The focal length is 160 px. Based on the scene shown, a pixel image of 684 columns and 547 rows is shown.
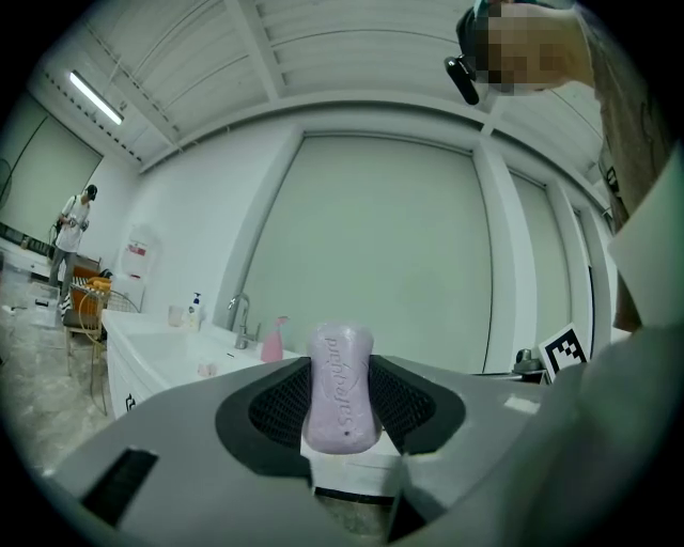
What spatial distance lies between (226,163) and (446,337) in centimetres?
207.4

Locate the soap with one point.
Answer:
(342,391)

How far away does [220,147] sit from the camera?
1.19 meters

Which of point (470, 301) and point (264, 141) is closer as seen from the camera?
point (470, 301)

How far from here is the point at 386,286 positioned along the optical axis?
2.752 feet

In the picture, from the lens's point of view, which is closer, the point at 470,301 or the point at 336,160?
the point at 470,301

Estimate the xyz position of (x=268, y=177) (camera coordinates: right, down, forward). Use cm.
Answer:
(-52.3, -68.2, 99.1)

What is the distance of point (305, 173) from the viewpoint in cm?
109.9

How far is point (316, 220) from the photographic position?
97.9 cm

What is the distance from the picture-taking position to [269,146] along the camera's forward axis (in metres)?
1.01

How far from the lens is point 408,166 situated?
102.7 centimetres

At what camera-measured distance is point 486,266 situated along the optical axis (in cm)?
80.8

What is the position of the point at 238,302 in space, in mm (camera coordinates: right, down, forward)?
(-641, 183, 891)

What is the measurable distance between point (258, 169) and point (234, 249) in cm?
61.6

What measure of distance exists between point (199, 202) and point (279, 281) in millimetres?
1033

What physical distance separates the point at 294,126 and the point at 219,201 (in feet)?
3.01

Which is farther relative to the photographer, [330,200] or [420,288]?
[330,200]

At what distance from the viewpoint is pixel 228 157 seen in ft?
3.60
